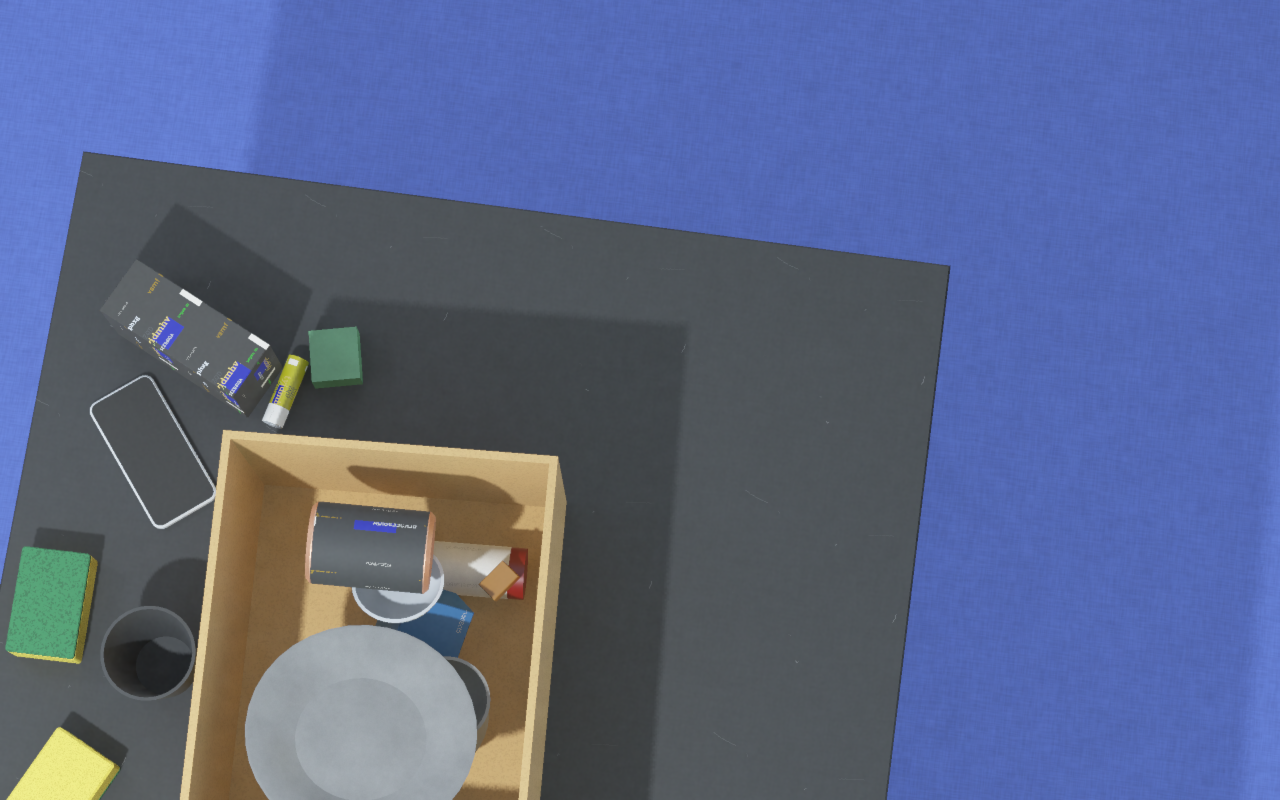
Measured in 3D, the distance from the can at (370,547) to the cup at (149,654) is 0.32 m.
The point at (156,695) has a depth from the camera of 2.63 m.
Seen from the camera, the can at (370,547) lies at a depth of 2.47 m.
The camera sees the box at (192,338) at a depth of 2.64 m.
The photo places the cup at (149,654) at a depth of 2.67 m.
